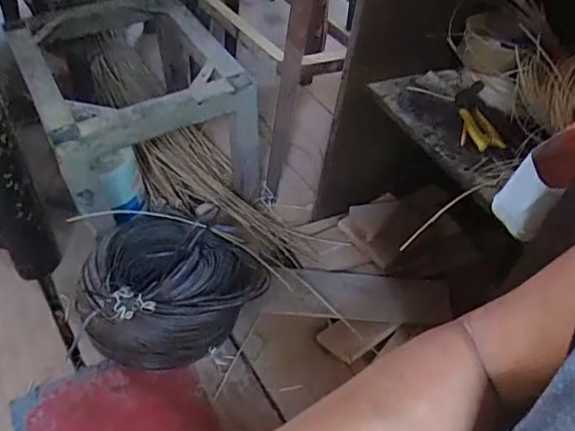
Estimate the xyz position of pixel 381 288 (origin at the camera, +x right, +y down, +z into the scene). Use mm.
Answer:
(192, 148, 1037)

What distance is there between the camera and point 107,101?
139.8 cm

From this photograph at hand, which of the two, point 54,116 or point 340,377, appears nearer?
point 54,116

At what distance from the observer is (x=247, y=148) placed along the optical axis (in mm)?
1117

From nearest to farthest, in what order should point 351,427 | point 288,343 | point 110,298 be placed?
point 351,427 → point 110,298 → point 288,343

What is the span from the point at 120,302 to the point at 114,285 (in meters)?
0.043

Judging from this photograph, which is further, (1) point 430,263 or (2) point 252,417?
(1) point 430,263

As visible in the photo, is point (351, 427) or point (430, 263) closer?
point (351, 427)

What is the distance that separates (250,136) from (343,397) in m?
0.819

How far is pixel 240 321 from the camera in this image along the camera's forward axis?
996 millimetres

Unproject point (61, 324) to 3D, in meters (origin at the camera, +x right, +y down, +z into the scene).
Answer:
(-0.448, 0.217, 1.028)

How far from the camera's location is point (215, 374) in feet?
3.135

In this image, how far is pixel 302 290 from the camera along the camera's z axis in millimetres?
1000

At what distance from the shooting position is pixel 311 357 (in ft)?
3.409

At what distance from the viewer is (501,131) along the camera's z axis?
85.6 centimetres

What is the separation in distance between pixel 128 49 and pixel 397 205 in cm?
88.1

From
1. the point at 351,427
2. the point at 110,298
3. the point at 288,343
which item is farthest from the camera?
the point at 288,343

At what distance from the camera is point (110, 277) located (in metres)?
0.936

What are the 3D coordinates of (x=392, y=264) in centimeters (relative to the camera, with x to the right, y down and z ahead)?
(21.8, 10.2, 105.6)

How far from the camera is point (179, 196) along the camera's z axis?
117.5cm

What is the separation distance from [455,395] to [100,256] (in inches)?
30.19

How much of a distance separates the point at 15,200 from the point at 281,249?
50.8cm

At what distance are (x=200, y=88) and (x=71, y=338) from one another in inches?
21.55
